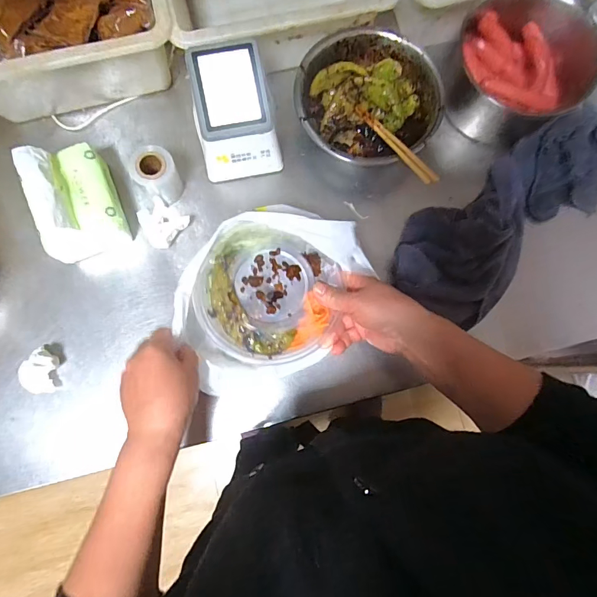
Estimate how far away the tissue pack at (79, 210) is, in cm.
46.8
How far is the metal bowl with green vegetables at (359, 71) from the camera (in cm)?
52.3
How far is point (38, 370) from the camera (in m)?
0.458
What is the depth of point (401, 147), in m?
0.483
